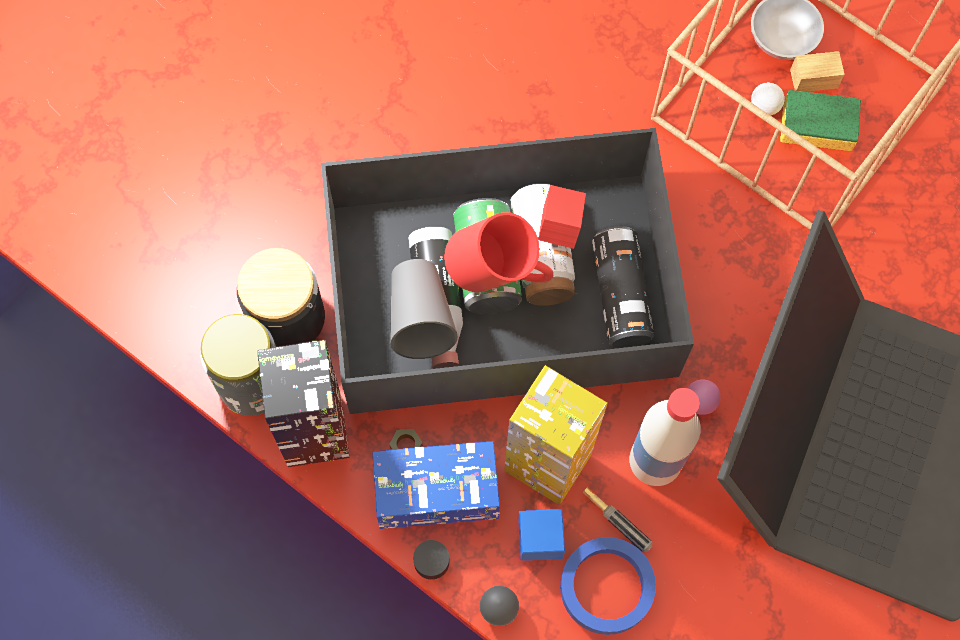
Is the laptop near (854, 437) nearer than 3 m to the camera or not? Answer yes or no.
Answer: Yes.
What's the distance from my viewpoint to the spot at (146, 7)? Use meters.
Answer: Around 1.87 m.
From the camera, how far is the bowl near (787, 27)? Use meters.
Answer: About 1.86 m from the camera.
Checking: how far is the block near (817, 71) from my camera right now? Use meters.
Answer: Estimated at 1.80 m.
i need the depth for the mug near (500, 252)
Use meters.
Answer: Roughly 1.68 m from the viewpoint.
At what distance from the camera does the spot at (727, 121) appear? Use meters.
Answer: Its depth is about 1.82 m.
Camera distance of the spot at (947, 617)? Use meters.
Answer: 1.61 m or so.
